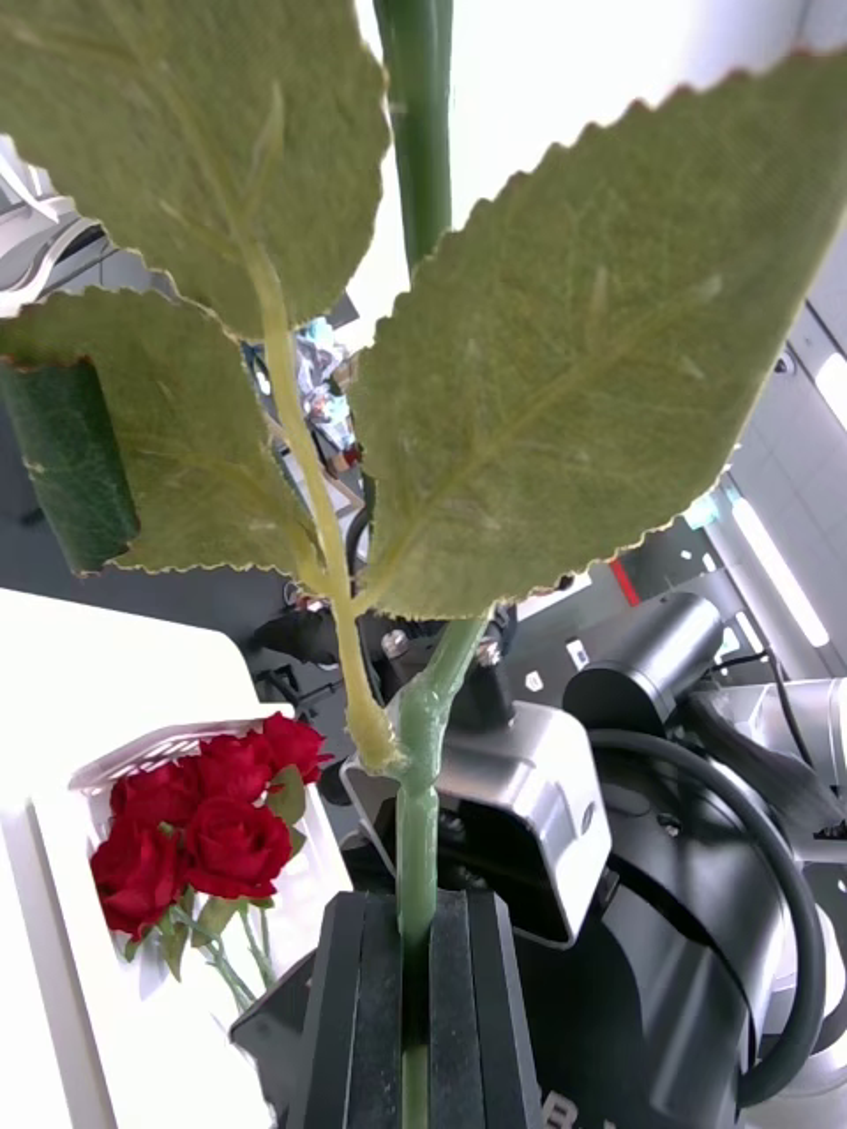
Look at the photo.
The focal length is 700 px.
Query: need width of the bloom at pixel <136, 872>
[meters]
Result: 0.072
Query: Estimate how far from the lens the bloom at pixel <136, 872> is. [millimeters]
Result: 504
